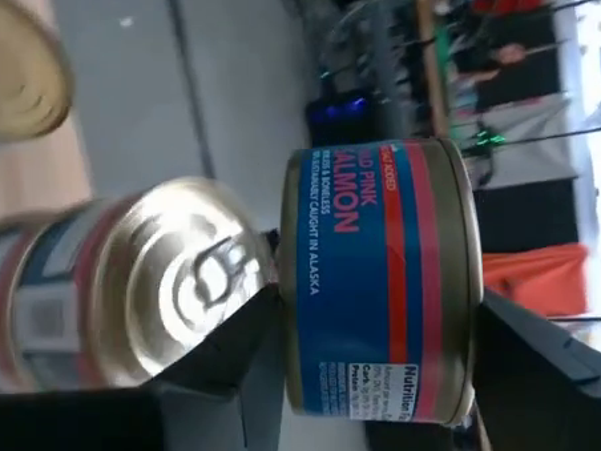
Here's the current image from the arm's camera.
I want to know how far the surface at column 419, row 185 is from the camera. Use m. Approx. 0.09 m
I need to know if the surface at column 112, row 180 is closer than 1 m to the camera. No
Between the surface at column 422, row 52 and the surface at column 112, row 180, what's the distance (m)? Approx. 2.02 m
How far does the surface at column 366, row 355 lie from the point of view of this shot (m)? Approx. 0.09 m
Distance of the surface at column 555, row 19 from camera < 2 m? No
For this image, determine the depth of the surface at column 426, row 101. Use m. Approx. 2.79 m
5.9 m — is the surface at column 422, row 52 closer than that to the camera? Yes
